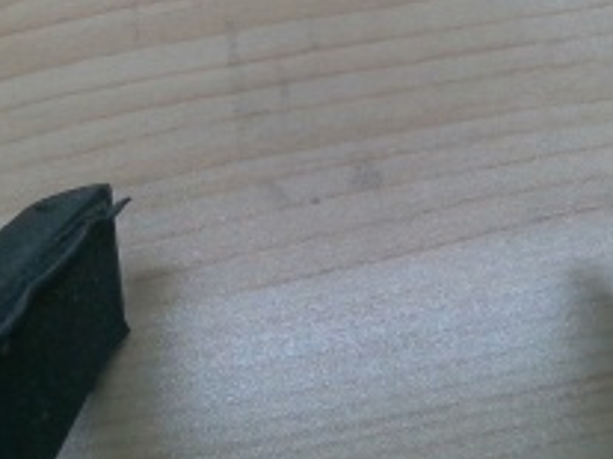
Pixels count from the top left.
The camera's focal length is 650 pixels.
Depth of pixel [42, 309] from the viewer? Tell me briefly.

Estimated at 6.9 cm.

Which of pixel [327, 22] and pixel [493, 318] is at the front, depth-wise? Tell me briefly.

It's pixel [493, 318].

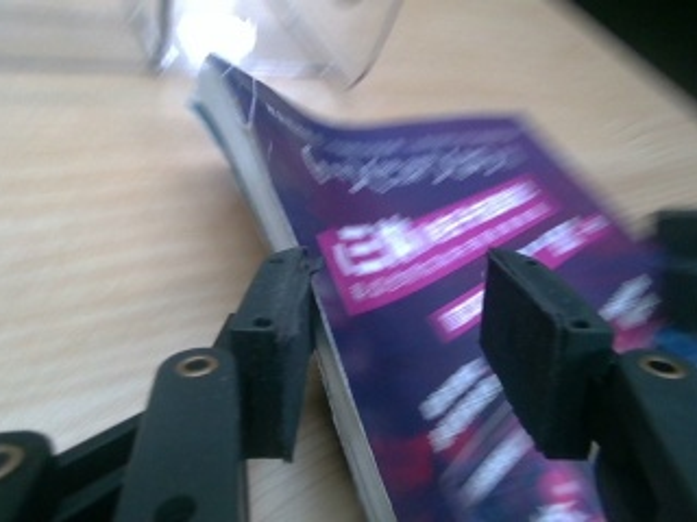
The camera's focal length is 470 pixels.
Depth of pixel [190, 296] from the viewer? Tell me briefly.

Estimated at 13.3 cm.

Which of pixel [168, 479] and pixel [428, 42] is at the front, depth-wise? Tell me briefly.

It's pixel [168, 479].

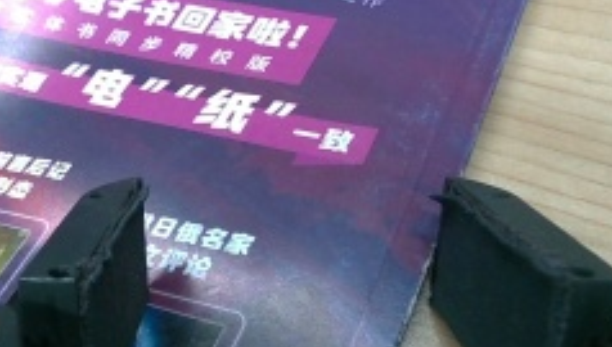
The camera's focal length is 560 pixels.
Depth of pixel [227, 170] from the viewer? Tell me briefly.

Estimated at 12.0 cm.

